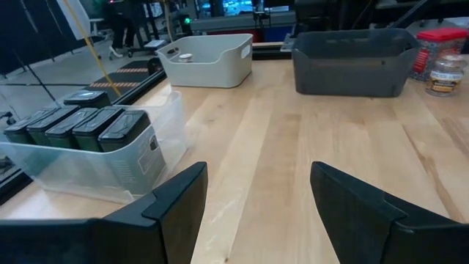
Q1. How far across, left or right, is the dark bin seen at (x=352, y=62) from the jaws, in inches?
A1. right 7

Q2. Left or right of the claw is the white bin seen at (x=218, y=68)?
A2. left

Q3. How far is it, along the gripper's heading, from the fingertips to the dark bin seen at (x=352, y=62), in inches?
A3. 12

Q4. Give me the depth of the white bin seen at (x=218, y=68). Measure in inches.
A4. 19

